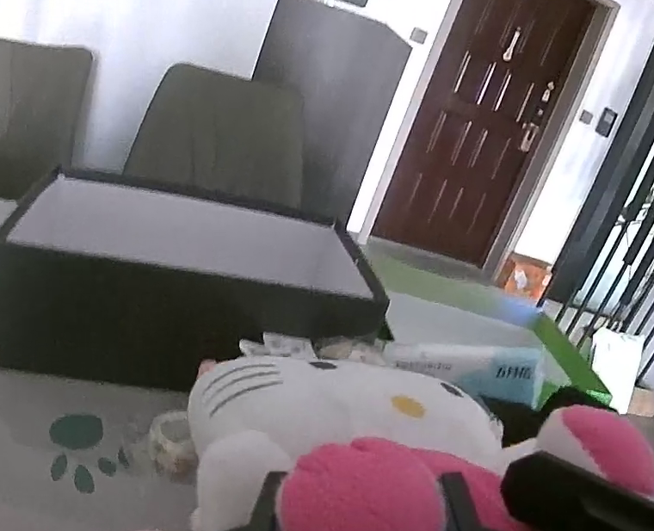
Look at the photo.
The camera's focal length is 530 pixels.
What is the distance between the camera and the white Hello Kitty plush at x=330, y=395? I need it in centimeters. About 19.8 cm.
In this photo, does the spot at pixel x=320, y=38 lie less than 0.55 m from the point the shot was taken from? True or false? false
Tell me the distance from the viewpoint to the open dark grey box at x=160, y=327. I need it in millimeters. It's about 387 mm away.
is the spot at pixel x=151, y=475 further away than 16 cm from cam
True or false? true
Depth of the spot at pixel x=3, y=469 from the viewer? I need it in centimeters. Maybe 27.9 cm.
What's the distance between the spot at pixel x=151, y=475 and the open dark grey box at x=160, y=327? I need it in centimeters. Roughly 11.4 cm in a straight line.
